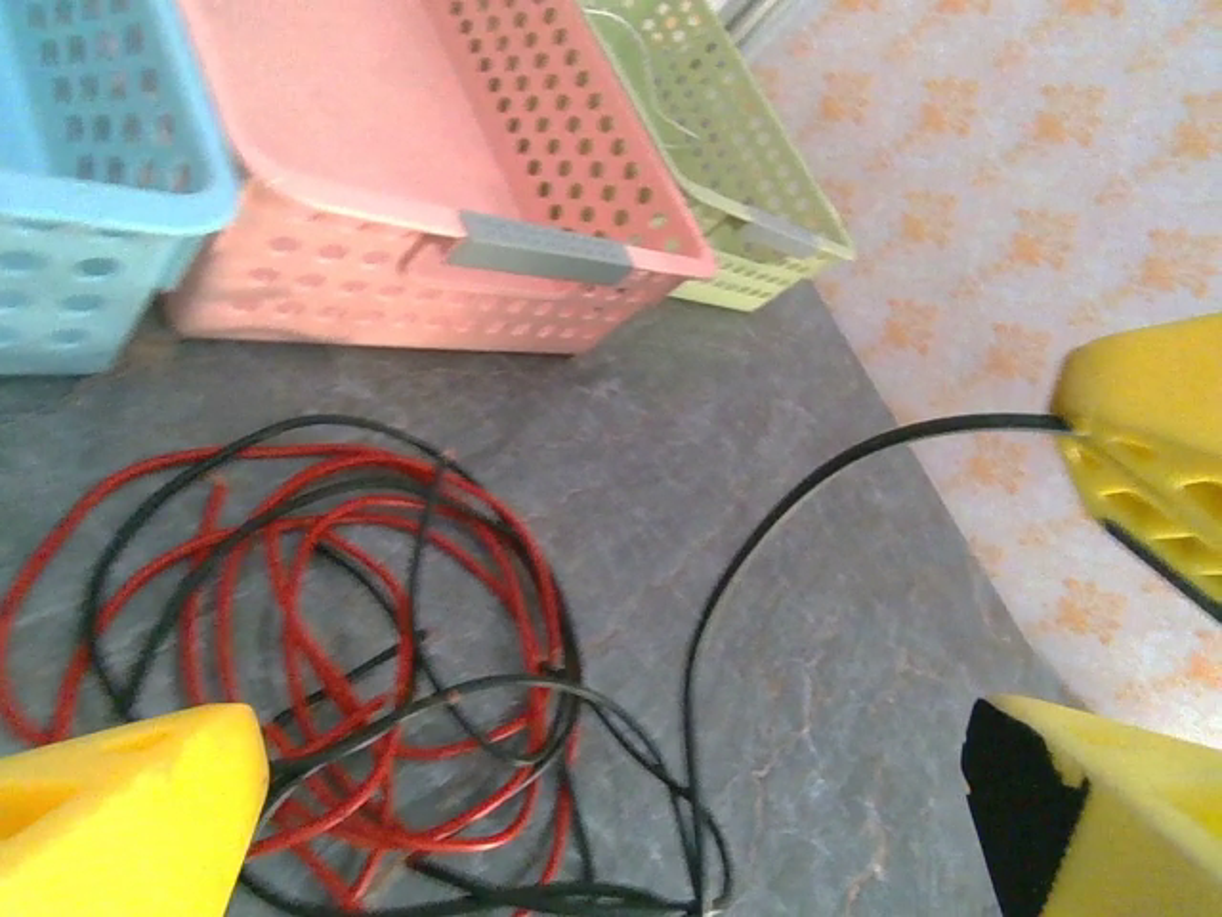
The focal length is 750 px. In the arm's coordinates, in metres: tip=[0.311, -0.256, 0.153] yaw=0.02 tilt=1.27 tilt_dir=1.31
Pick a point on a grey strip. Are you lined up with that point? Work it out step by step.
Grey strip: at (499, 243)
Going straight down, the gripper lands at: (220, 901)
Offset right in the picture ~ -0.001 m
Offset up in the picture ~ 0.166 m
Picture right, in the arm's axes = (cos(yaw), sin(yaw)) = (cos(0.02), sin(0.02)) = (1.000, 0.020)
Picture up, in the arm's axes = (-sin(yaw), cos(yaw)) = (-0.020, 1.000)
Move = offset right * picture right + offset up * picture up = -0.001 * (1.000, 0.020) + 0.166 * (-0.020, 1.000) = (-0.004, 0.166) m
Goal = tip + move = (0.311, -0.256) + (-0.004, 0.166) = (0.307, -0.090) m
Length of the move = sqrt((-0.004)**2 + 0.166**2) = 0.166 m
Lined up (within 0.02 m)? 0.166 >= 0.02, so no
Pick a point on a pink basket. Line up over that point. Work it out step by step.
Pink basket: at (461, 190)
Going straight down, the gripper lands at: (220, 901)
Offset right in the picture ~ 0.011 m
Offset up in the picture ~ 0.310 m
Picture right, in the arm's axes = (cos(yaw), sin(yaw)) = (cos(0.02), sin(0.02)) = (1.000, 0.020)
Picture up, in the arm's axes = (-sin(yaw), cos(yaw)) = (-0.020, 1.000)
Move = offset right * picture right + offset up * picture up = 0.011 * (1.000, 0.020) + 0.310 * (-0.020, 1.000) = (0.005, 0.310) m
Goal = tip + move = (0.311, -0.256) + (0.005, 0.310) = (0.316, 0.054) m
Length of the move = sqrt(0.005**2 + 0.310**2) = 0.310 m
Lined up to begin with (within 0.02 m)? 0.310 >= 0.02, so no
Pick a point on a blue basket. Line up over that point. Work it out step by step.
Blue basket: at (73, 81)
Going straight down, the gripper lands at: (220, 901)
Offset right in the picture ~ -0.119 m
Offset up in the picture ~ 0.190 m
Picture right, in the arm's axes = (cos(yaw), sin(yaw)) = (cos(0.02), sin(0.02)) = (1.000, 0.020)
Picture up, in the arm's axes = (-sin(yaw), cos(yaw)) = (-0.020, 1.000)
Move = offset right * picture right + offset up * picture up = -0.119 * (1.000, 0.020) + 0.190 * (-0.020, 1.000) = (-0.123, 0.188) m
Goal = tip + move = (0.311, -0.256) + (-0.123, 0.188) = (0.188, -0.068) m
Length of the move = sqrt((-0.123)**2 + 0.188**2) = 0.225 m
Lined up to begin with (within 0.02 m)? 0.225 >= 0.02, so no
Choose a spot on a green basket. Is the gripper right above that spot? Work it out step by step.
Green basket: at (774, 230)
Going straight down, the gripper lands at: (220, 901)
Offset right in the picture ~ 0.157 m
Offset up in the picture ~ 0.325 m
Picture right, in the arm's axes = (cos(yaw), sin(yaw)) = (cos(0.02), sin(0.02)) = (1.000, 0.020)
Picture up, in the arm's axes = (-sin(yaw), cos(yaw)) = (-0.020, 1.000)
Move = offset right * picture right + offset up * picture up = 0.157 * (1.000, 0.020) + 0.325 * (-0.020, 1.000) = (0.150, 0.328) m
Goal = tip + move = (0.311, -0.256) + (0.150, 0.328) = (0.461, 0.072) m
Length of the move = sqrt(0.150**2 + 0.328**2) = 0.361 m
Lined up (within 0.02 m)? 0.361 >= 0.02, so no
